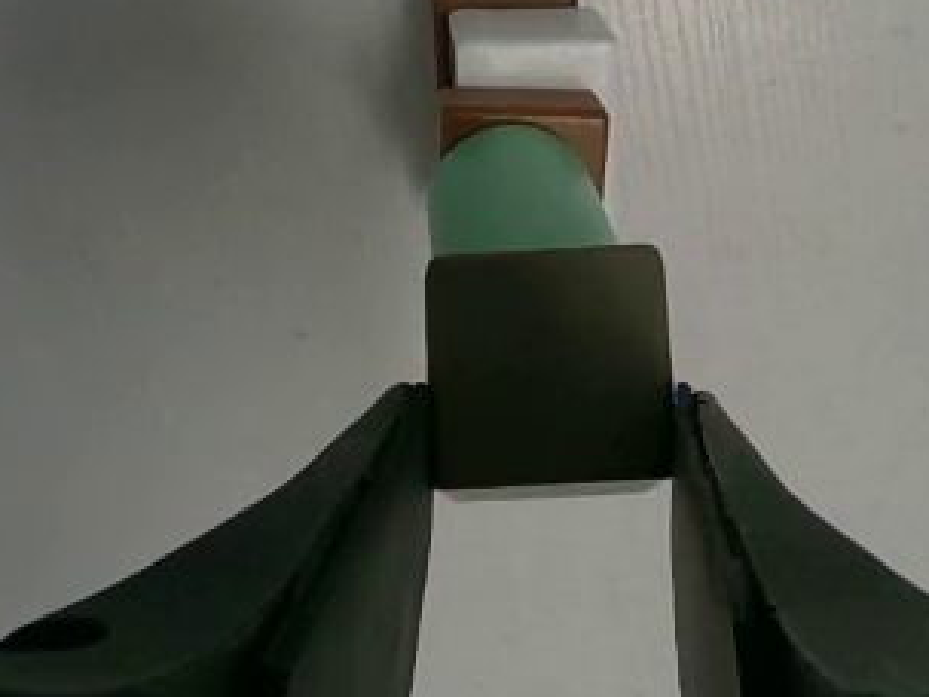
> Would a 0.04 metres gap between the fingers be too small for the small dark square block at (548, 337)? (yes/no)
no
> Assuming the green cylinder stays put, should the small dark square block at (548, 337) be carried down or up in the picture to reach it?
up
